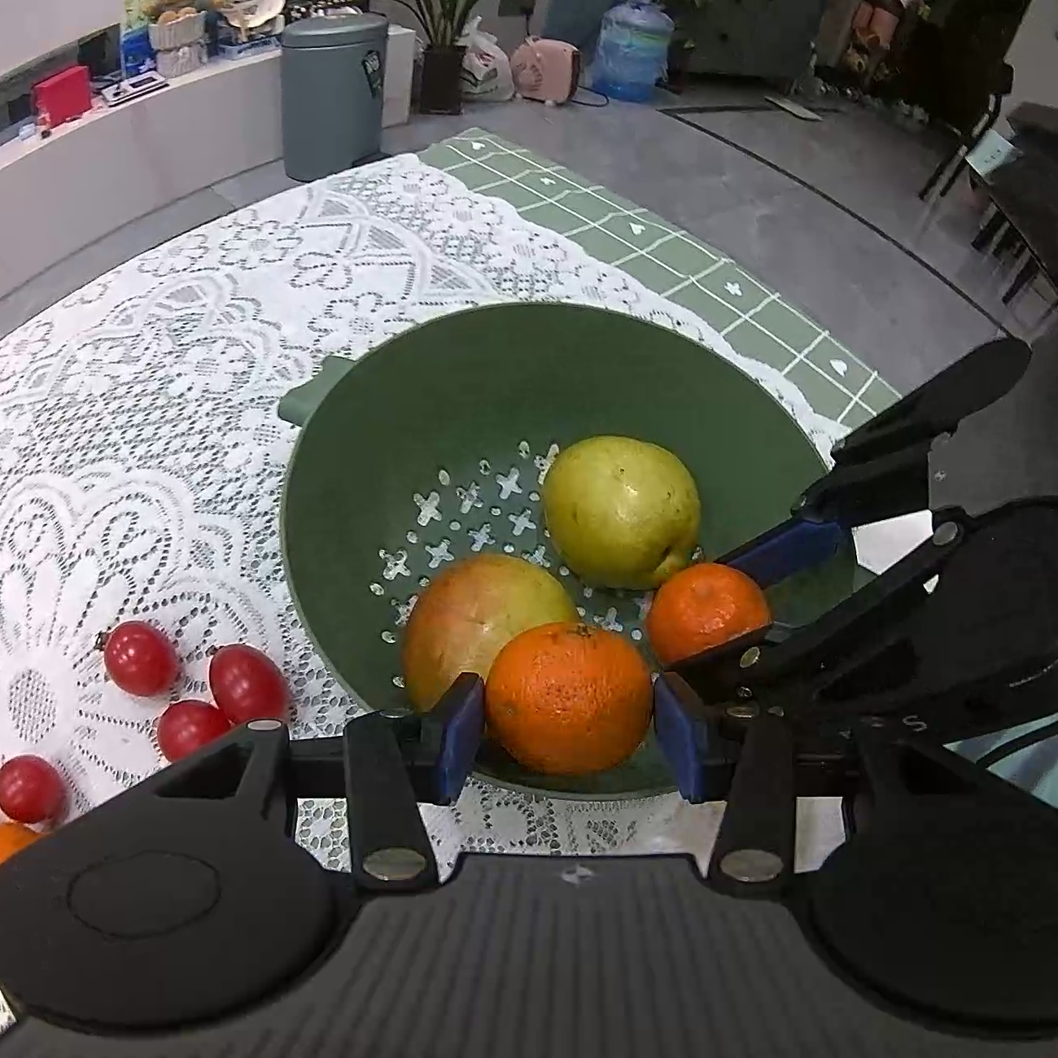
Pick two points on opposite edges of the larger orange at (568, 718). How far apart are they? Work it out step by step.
Physical span ≈ 3.7 cm
Edge pixels: (568, 622), (568, 774)
Apparent span = 774 - 622 = 152 px
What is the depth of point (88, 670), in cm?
19.7
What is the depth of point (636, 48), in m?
1.643
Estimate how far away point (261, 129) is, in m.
1.085
